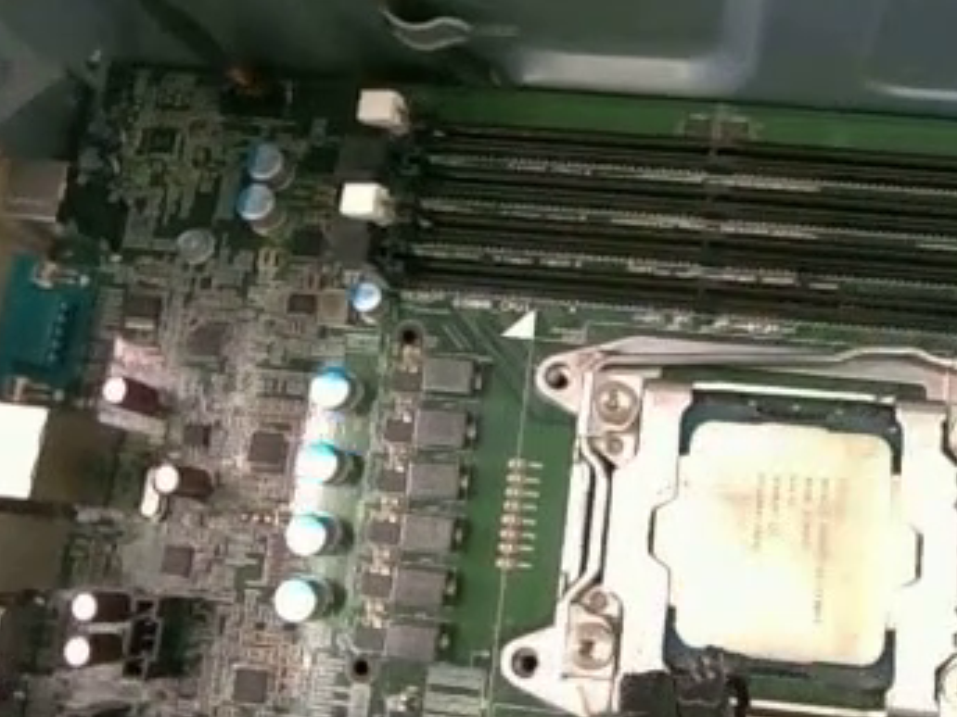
Looking at this photo, what's the depth of the cpu at <774, 537>? (Unit: mm) 210 mm
Looking at this photo, what's the depth of the motherboard socket at <605, 590>? (Unit: mm) 213 mm
What does the cpu at <774, 537> measure across? (Unit: mm) 48 mm
